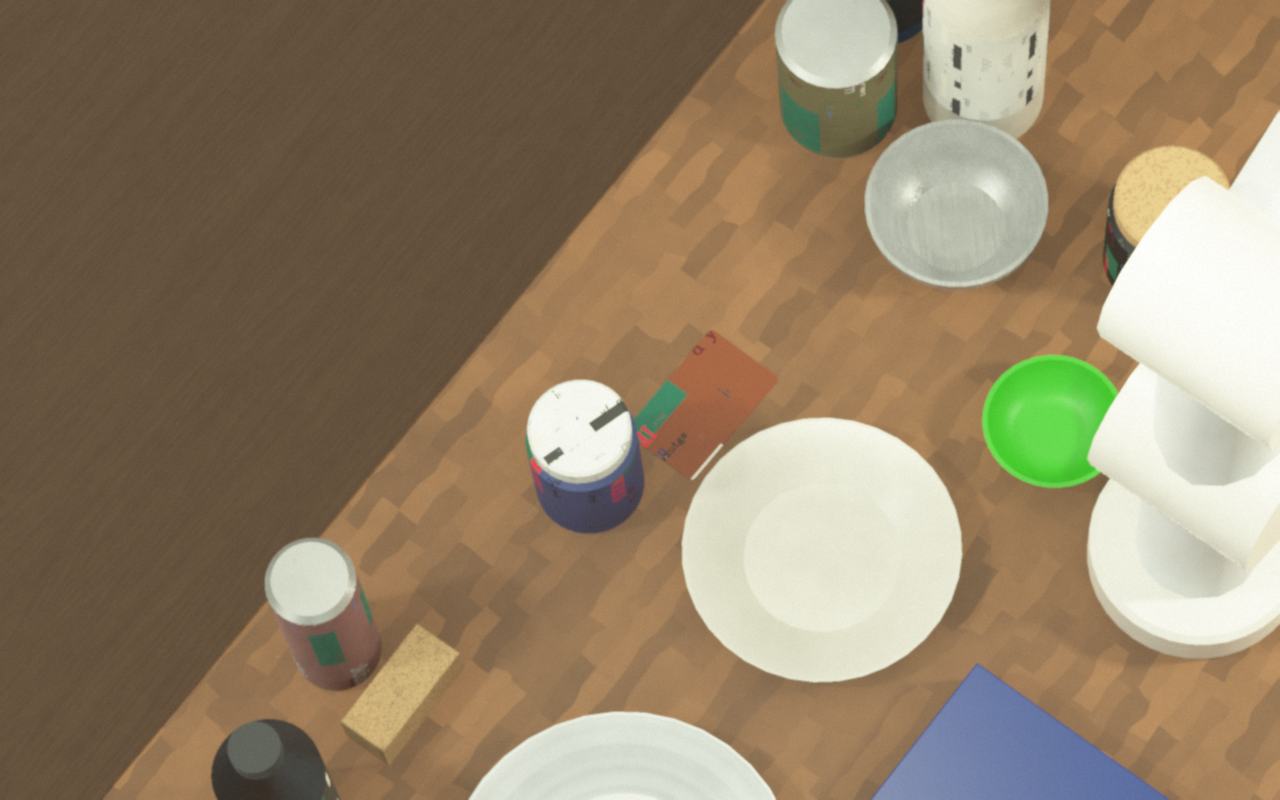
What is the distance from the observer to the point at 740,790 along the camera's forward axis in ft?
8.085

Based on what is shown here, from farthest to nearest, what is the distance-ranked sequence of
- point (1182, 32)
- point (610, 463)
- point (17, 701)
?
1. point (17, 701)
2. point (1182, 32)
3. point (610, 463)

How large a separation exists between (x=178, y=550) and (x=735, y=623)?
1048mm

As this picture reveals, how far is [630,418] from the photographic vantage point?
2.486 m

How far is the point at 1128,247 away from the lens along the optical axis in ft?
8.239

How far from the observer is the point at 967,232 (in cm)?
260.1

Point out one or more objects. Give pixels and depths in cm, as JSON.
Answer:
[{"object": "plate", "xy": [821, 549], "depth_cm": 253.1}, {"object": "bowl", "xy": [1047, 419], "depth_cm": 255.3}]

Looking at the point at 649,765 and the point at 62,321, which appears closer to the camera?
the point at 649,765

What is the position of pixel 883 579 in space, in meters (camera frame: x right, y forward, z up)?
(0.147, 2.522, -0.108)

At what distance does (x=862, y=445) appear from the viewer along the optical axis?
8.337 feet

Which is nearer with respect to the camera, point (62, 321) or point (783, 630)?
point (783, 630)

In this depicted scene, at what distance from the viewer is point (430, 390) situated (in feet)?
11.473

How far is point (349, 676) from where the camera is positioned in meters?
2.496

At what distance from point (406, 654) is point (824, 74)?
1.411ft

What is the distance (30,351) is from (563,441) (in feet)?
3.834

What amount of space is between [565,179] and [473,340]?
16.5 centimetres

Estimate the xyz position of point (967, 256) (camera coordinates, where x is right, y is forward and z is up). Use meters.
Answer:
(0.203, 2.595, 0.089)

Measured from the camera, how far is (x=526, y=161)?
356.9 centimetres
